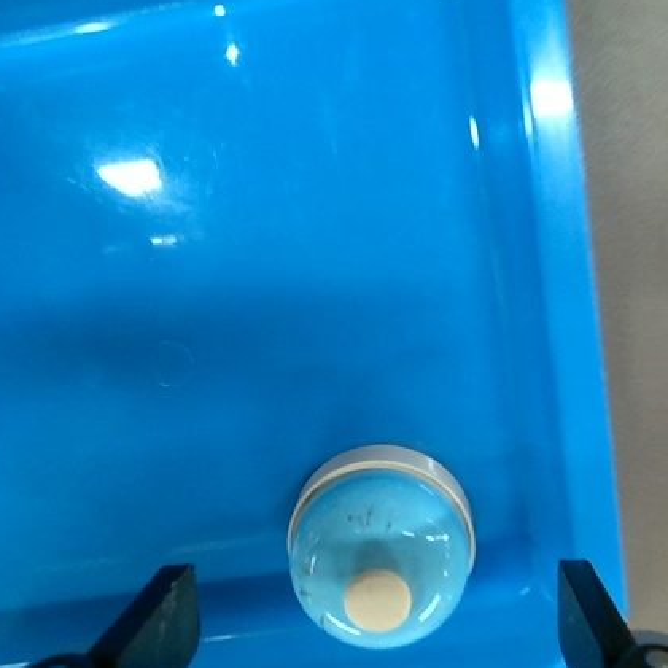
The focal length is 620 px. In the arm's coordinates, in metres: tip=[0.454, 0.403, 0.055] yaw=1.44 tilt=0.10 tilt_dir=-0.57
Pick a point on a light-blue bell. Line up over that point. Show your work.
Light-blue bell: at (382, 541)
Spot straight below the gripper: (382, 536)
Error right in the picture ~ -0.001 m
Error up in the picture ~ -0.001 m
Picture right, in the arm's axes = (cos(yaw), sin(yaw)) = (cos(1.44), sin(1.44)) = (0.130, 0.991)
Picture up, in the arm's axes = (-sin(yaw), cos(yaw)) = (-0.991, 0.130)
Move = error right * picture right + error up * picture up = -0.001 * (0.130, 0.991) + (-0.001) * (-0.991, 0.130) = (0.001, -0.001) m
New position = tip + move = (0.454, 0.403) + (0.001, -0.001) = (0.455, 0.402) m
Distance to move = sqrt(0.001**2 + (-0.001)**2) = 0.001 m
Lined up before the move (within 0.02 m)? 0.001 < 0.02, so yes
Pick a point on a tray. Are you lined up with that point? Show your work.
Tray: at (581, 282)
Spot straight below the gripper: (382, 536)
Error right in the picture ~ 0.056 m
Error up in the picture ~ 0.075 m
Picture right, in the arm's axes = (cos(yaw), sin(yaw)) = (cos(1.44), sin(1.44)) = (0.130, 0.991)
Picture up, in the arm's axes = (-sin(yaw), cos(yaw)) = (-0.991, 0.130)
Move = error right * picture right + error up * picture up = 0.056 * (0.130, 0.991) + 0.075 * (-0.991, 0.130) = (-0.067, 0.065) m
New position = tip + move = (0.454, 0.403) + (-0.067, 0.065) = (0.387, 0.468) m
Distance to move = sqrt((-0.067)**2 + 0.065**2) = 0.093 m
Lined up (within 0.02 m)? 0.093 >= 0.02, so no
